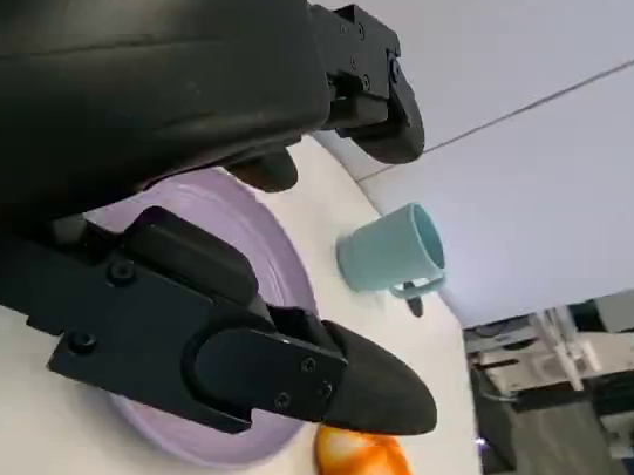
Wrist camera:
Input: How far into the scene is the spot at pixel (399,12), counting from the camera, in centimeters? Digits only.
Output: 46.6
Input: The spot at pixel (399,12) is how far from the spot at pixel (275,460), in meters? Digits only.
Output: 0.427
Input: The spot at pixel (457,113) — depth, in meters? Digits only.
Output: 0.531
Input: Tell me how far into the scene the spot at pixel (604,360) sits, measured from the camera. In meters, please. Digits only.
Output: 3.099
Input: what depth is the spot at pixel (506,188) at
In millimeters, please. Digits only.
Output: 591
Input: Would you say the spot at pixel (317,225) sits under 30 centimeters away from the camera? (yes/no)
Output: No
